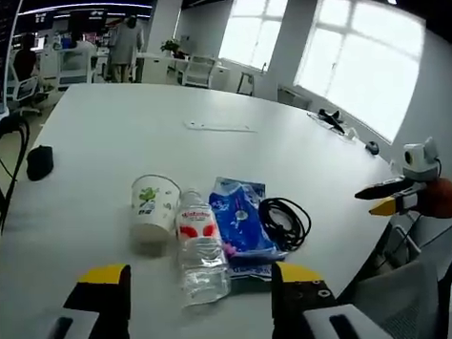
> Suppose you trimmed away the right half of the picture. Would most of the cup remain?
yes
> Moving straight at a fixed speed, which of the cup or the flat strip would take the camera more seconds to touch?
the flat strip
